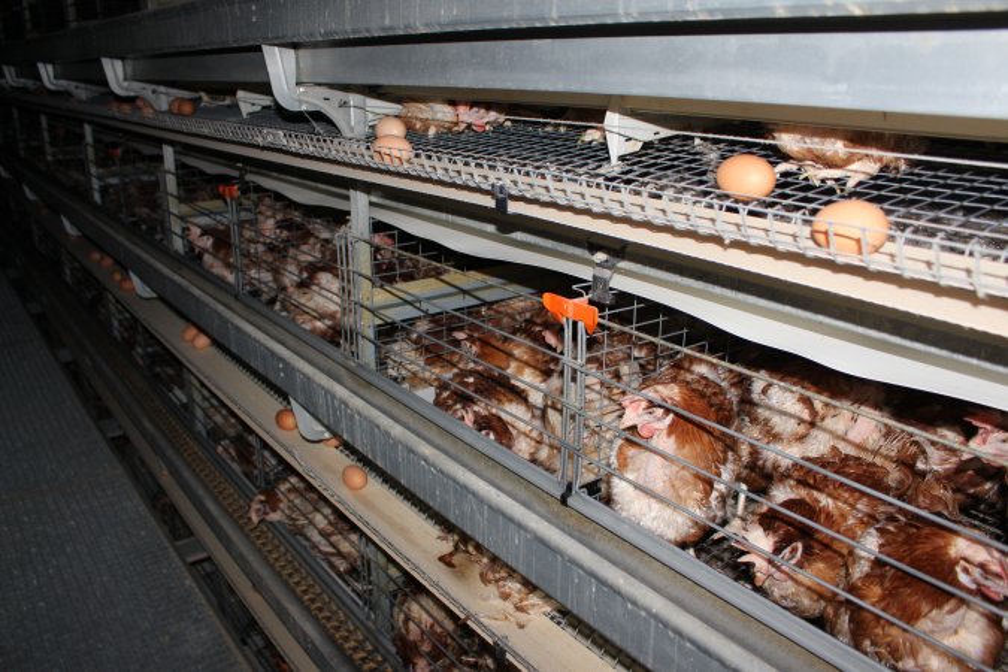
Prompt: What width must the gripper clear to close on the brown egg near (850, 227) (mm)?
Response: Approximately 40 mm

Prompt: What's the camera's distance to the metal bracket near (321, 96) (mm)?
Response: Approximately 1155 mm

